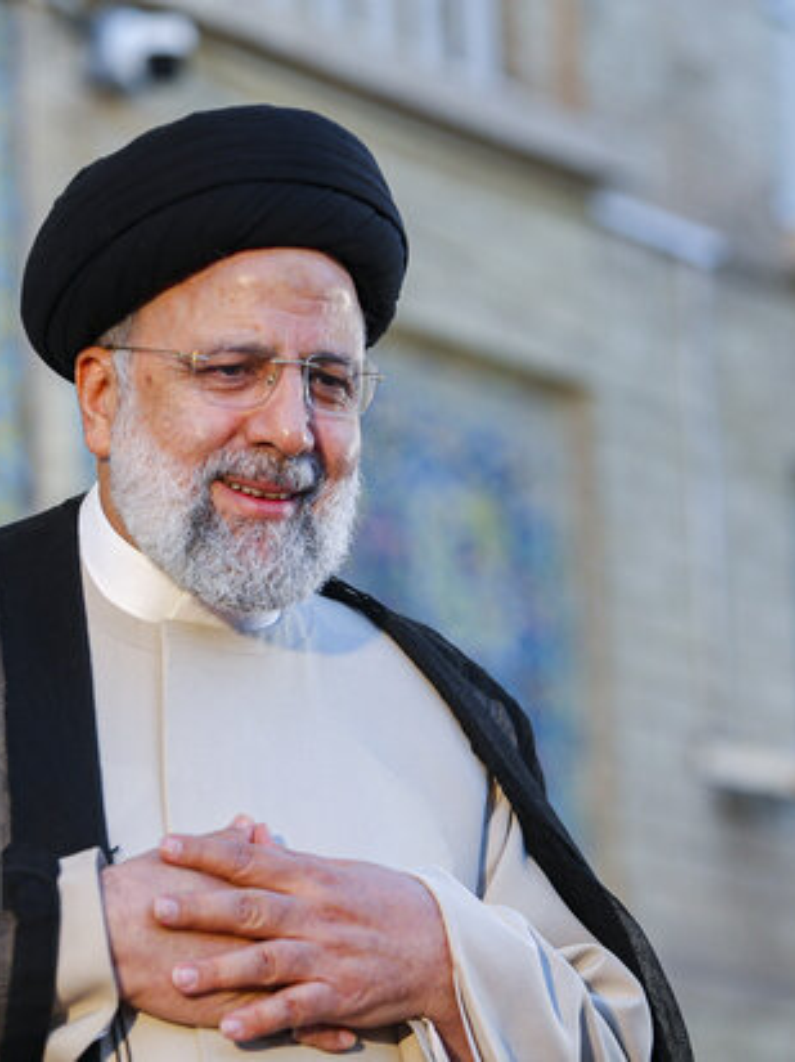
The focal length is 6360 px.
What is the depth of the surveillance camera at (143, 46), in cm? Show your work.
Edge pixels: (86, 43), (199, 43)
True span ≈ 28.1 cm
Apparent span = 199 − 86 = 113 px
Distance from the camera = focal length × true span ÷ apparent span = 6360 × 28.1 ÷ 113 = 1581.6 cm
